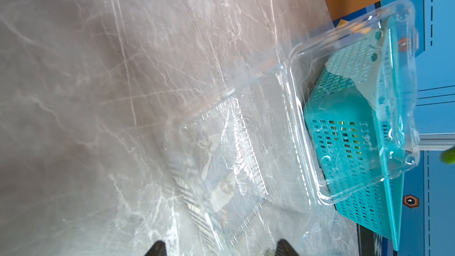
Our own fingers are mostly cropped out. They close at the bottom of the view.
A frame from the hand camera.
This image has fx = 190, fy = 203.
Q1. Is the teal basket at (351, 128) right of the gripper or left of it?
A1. Right.

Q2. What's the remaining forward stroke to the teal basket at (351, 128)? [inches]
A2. 7.4 inches.

